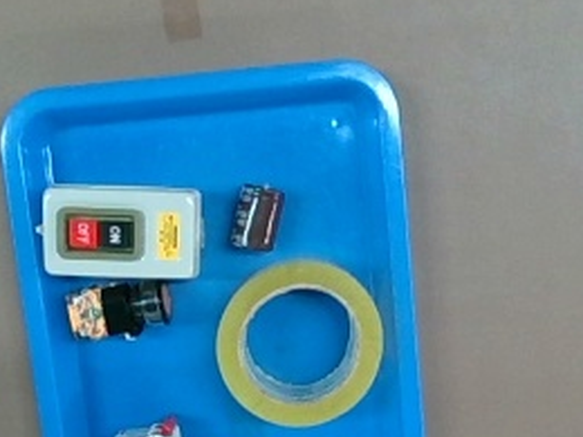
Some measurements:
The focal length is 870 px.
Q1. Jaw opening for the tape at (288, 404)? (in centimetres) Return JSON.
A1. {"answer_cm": 10.8}

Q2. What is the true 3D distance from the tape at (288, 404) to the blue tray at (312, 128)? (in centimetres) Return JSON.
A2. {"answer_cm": 19.0}

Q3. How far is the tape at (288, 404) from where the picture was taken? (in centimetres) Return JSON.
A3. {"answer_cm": 58.8}

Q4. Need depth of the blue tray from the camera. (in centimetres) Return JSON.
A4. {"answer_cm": 59.9}

